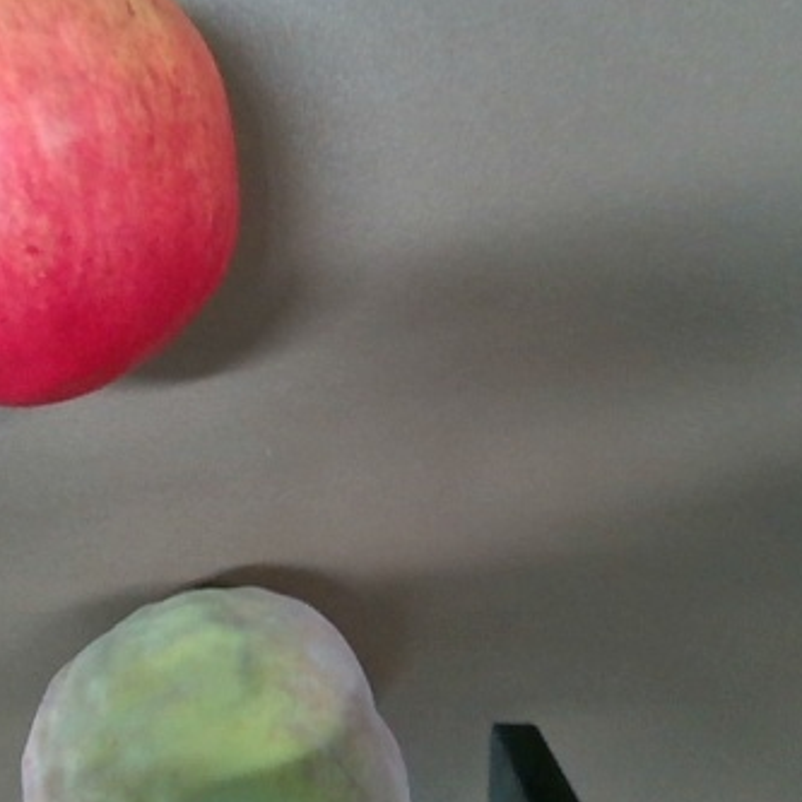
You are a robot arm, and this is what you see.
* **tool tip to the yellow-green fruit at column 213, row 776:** 0.4 in.
